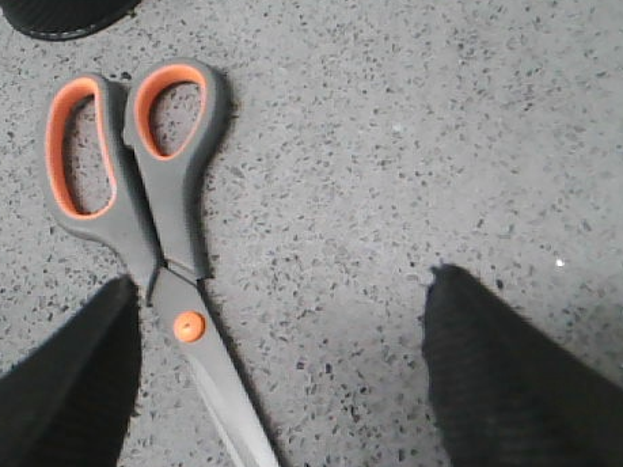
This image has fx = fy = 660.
For the scissors @ (x=148, y=221) to line up with the gripper, a person would need to move it in this view to the right.
Best lateral move for the gripper to clear the orange pivot @ (x=190, y=325): right.
The way the scissors @ (x=148, y=221) must go, vertically in the frame, to land at the orange pivot @ (x=190, y=325) is down.
